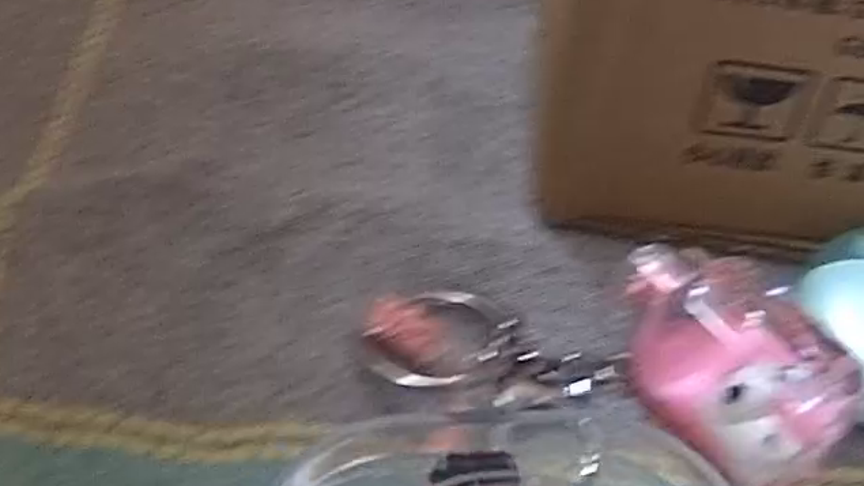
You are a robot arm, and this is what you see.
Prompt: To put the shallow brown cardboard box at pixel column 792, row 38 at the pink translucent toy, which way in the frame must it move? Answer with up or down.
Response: down

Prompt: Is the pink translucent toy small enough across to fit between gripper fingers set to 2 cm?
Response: no

